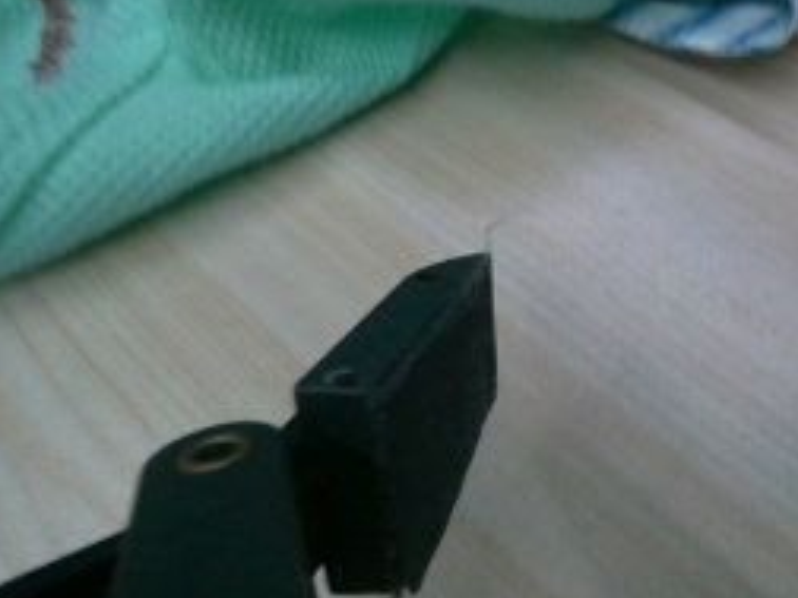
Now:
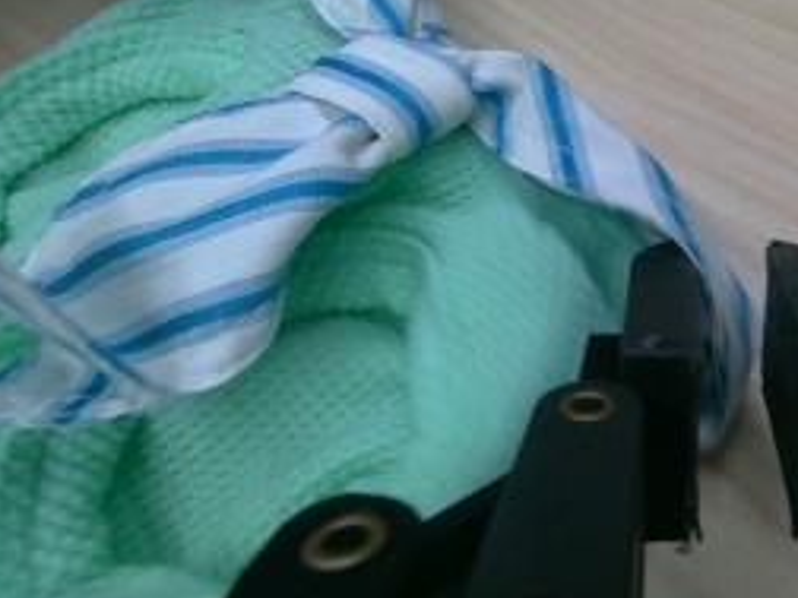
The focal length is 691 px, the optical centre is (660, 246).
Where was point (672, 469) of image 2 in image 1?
on the gripper
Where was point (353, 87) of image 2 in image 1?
out of view
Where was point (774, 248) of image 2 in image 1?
on the gripper
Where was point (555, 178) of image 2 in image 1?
out of view
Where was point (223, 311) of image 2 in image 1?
out of view
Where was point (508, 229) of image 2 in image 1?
out of view
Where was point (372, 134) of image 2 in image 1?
out of view
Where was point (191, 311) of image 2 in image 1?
out of view
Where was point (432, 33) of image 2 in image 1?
out of view
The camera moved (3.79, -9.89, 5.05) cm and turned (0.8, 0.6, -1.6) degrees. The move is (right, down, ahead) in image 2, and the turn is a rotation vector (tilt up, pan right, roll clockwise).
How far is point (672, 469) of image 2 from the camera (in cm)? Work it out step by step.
Same point in image 1: it moves with the camera, so can't triangulate
Depth by eye ≈ 7.0 cm
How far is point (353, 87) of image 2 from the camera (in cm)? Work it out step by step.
Same point in image 1: out of view, so can't triangulate
Depth by eye ≈ 9.0 cm
